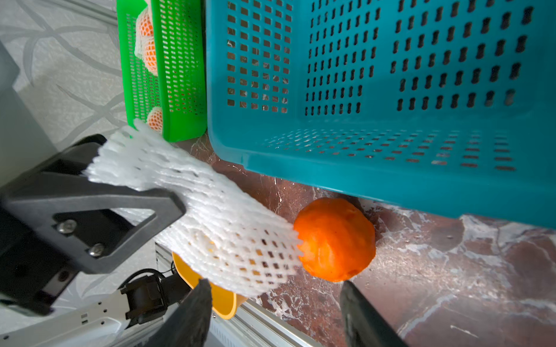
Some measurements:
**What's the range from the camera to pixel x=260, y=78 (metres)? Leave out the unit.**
0.222

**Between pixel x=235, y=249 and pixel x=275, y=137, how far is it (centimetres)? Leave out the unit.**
11.7

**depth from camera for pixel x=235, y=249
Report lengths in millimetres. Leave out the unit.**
116

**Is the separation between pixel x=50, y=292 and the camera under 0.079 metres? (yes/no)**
no

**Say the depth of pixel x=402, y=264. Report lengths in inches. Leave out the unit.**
7.4

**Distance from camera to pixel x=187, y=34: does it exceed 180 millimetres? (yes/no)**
yes

